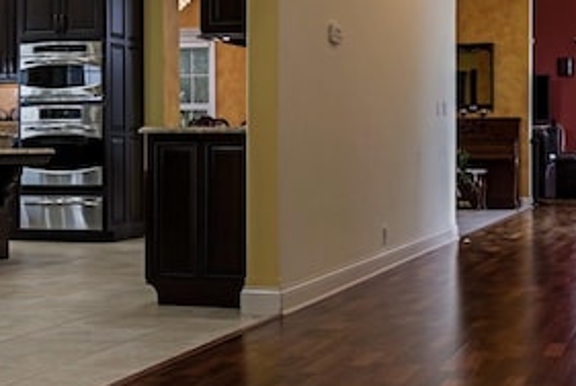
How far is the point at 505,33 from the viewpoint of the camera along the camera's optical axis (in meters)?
13.2

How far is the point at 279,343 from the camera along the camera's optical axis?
4545 mm

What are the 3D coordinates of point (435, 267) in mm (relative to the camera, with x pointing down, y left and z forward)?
(501, -989, 7082)

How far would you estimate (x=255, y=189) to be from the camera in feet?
17.3

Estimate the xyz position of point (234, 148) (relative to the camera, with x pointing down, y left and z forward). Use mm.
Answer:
(-224, 266, 5409)

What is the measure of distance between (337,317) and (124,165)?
4796 mm

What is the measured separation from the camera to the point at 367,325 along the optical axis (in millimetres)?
4974

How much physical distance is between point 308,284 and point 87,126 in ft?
14.6

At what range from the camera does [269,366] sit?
13.4ft

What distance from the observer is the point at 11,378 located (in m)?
3.95

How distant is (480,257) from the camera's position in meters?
7.66

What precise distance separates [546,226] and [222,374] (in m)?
6.57

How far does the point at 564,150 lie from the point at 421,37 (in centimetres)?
976

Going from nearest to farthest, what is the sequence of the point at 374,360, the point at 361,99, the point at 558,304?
1. the point at 374,360
2. the point at 558,304
3. the point at 361,99

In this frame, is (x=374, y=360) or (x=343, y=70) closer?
(x=374, y=360)

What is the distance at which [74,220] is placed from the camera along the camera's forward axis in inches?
375

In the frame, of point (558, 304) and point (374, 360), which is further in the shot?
point (558, 304)

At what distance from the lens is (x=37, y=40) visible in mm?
9613

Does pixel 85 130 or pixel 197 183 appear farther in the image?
pixel 85 130

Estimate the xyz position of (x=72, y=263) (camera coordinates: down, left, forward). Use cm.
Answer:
(50, 153, 775)

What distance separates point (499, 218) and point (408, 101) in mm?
3547

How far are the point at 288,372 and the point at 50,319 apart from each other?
1.74m

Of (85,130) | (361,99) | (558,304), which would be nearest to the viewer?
(558,304)
